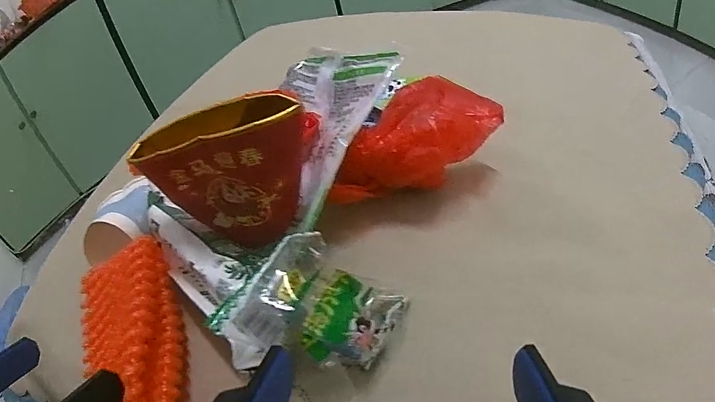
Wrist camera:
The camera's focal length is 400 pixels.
What's your best estimate of how long the red plastic bag seen at (433, 124) is? Use a full sentence. Judging from the image, the red plastic bag seen at (433, 124) is about 8.9 centimeters long.
Before I do anything, I need to know how wide the red plastic bag seen at (433, 124) is. Use a full sentence. Edge to edge, the red plastic bag seen at (433, 124) spans 5.1 centimeters.
How far is the red plastic bag seen at (433, 124) from me, looking through this camera? Use a full sentence. The z-distance from the camera to the red plastic bag seen at (433, 124) is 20.7 centimeters.
